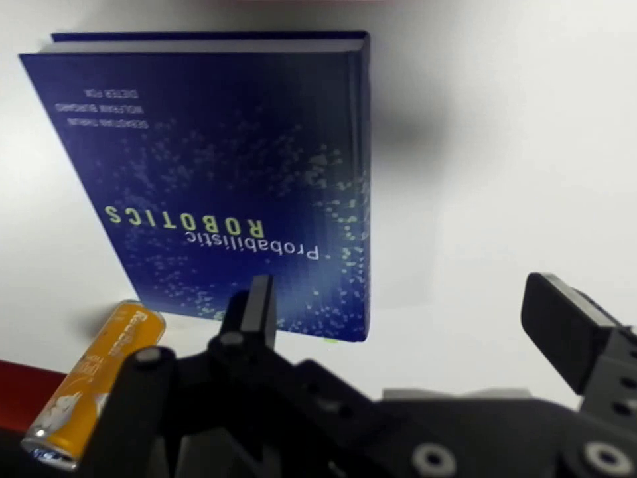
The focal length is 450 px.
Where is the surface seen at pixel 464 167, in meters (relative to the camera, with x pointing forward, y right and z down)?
(0.281, 0.090, -0.044)

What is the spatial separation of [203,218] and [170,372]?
0.22 m

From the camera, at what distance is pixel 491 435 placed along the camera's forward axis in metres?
0.08

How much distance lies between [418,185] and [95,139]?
8.31 inches

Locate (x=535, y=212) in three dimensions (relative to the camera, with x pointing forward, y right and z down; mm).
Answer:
(289, 136, -17)

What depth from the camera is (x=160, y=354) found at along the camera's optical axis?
10.8cm

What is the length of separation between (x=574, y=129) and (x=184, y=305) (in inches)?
12.36

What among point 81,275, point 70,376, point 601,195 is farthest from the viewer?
point 81,275

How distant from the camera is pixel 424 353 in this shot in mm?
409

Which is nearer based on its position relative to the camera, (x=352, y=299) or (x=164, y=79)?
(x=164, y=79)

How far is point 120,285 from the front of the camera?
18.03 inches

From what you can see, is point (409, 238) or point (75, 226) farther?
point (75, 226)

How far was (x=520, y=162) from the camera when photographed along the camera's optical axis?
0.886 feet

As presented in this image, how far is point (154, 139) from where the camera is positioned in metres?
0.28

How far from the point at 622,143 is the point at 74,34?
331 millimetres

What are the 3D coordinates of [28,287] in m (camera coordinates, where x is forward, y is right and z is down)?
(0.506, -0.327, 0.055)

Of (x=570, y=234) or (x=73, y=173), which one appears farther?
(x=73, y=173)

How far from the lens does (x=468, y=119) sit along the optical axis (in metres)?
0.26

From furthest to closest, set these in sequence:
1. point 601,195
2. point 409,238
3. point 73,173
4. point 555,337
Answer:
point 73,173, point 409,238, point 601,195, point 555,337

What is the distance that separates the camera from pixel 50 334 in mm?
569

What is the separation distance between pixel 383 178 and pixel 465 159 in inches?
2.05

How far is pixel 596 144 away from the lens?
0.25 m

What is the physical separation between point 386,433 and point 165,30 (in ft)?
0.88
